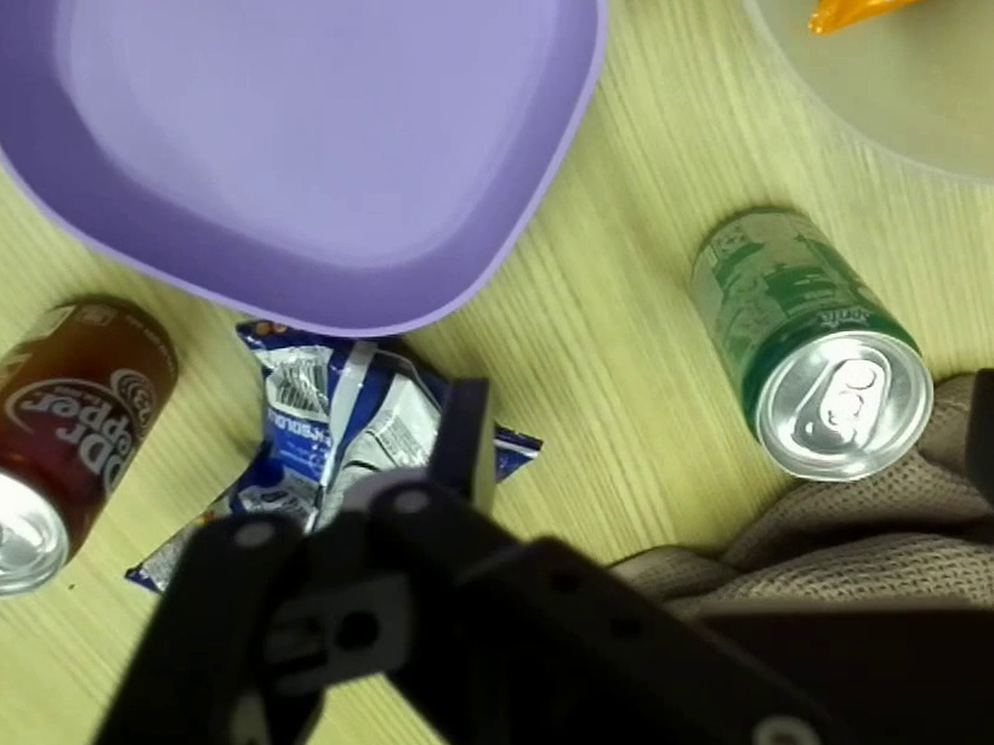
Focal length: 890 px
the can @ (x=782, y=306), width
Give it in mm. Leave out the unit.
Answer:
54
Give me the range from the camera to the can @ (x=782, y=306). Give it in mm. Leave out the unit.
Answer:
276
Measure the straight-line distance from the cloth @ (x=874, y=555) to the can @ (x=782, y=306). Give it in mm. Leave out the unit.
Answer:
147
